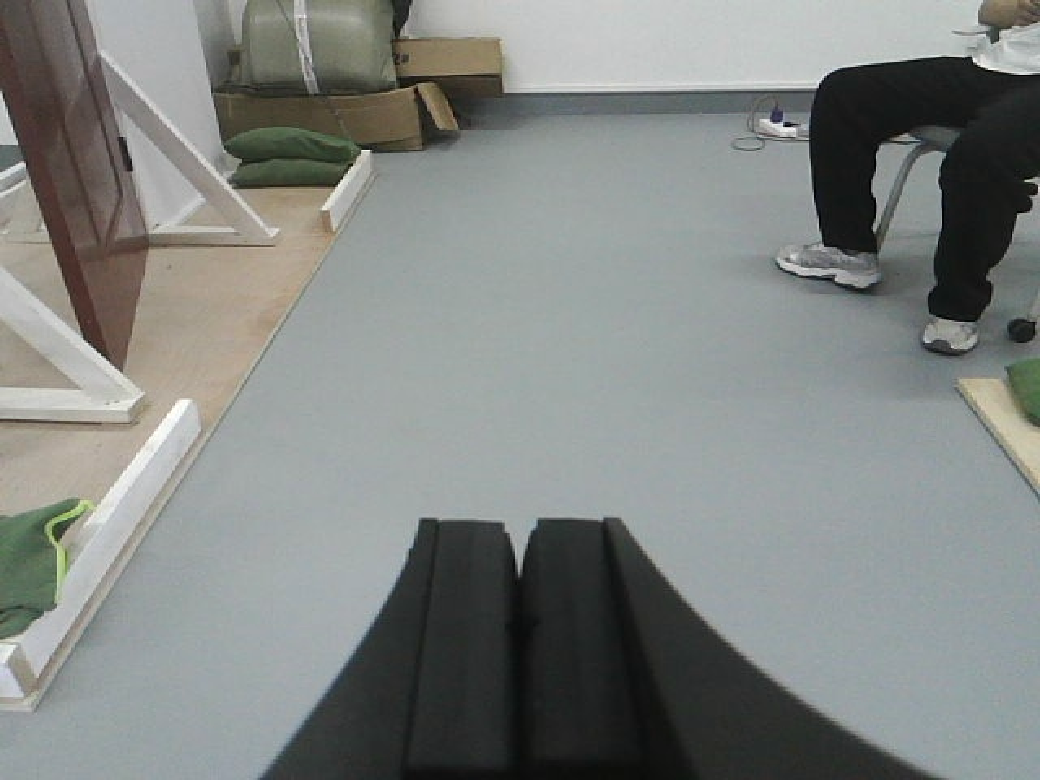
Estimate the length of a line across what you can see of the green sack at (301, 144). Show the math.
Actual size ≈ 46.9 cm
Edge pixels: (226, 144), (355, 144)
Size in pixels = 355 - 226 = 129 px
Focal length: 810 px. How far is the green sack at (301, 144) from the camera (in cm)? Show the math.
Distance from the camera = focal length × actual size / size in pixels = 810 × 46.9 / 129 = 294.5 cm
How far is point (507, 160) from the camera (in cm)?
331.0
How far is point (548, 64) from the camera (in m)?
3.784
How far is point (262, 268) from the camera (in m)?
2.400
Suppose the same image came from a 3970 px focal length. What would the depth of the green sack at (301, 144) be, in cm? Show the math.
Distance from the camera = focal length × actual size / size in pixels = 3970 × 46.9 / 129 = 1443.4 cm
